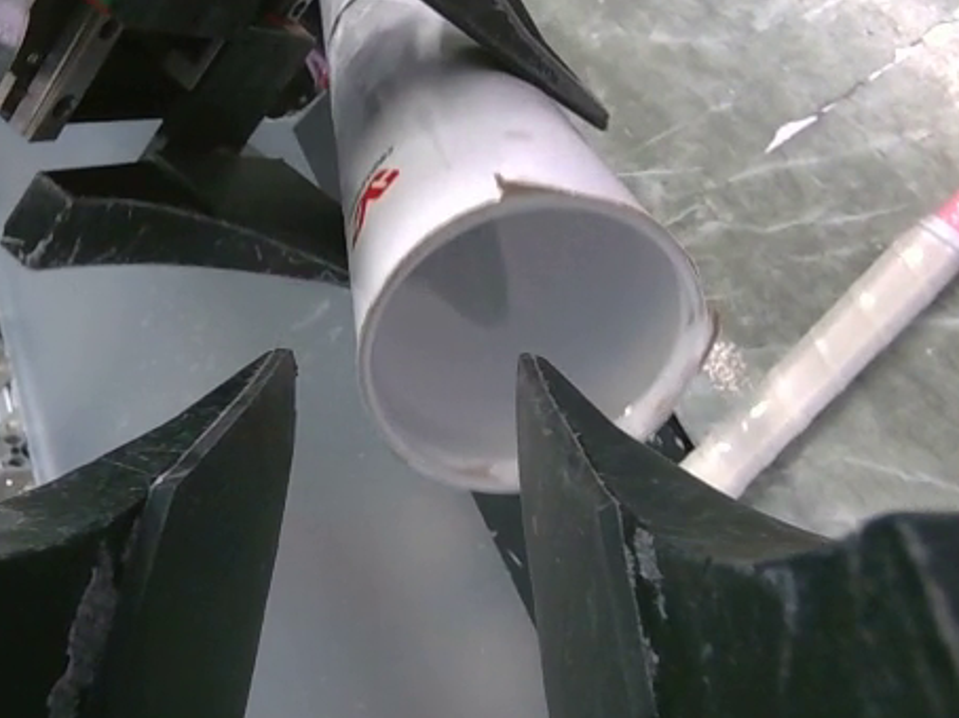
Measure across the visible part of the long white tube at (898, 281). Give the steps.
Physical span ≈ 2.6 cm
Endpoints: (876, 260), (925, 306)
Span in pixels = √((925 − 876)² + (306 − 260)²) = 67 px
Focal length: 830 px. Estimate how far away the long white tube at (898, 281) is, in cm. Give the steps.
Distance = focal length × physical span ÷ span in pixels = 830 × 2.6 ÷ 67 = 32.2 cm
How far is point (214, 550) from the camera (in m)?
0.095
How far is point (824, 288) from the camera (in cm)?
36.6
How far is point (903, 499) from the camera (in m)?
0.339
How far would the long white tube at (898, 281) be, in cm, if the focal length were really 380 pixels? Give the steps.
Distance = focal length × physical span ÷ span in pixels = 380 × 2.6 ÷ 67 = 14.7 cm
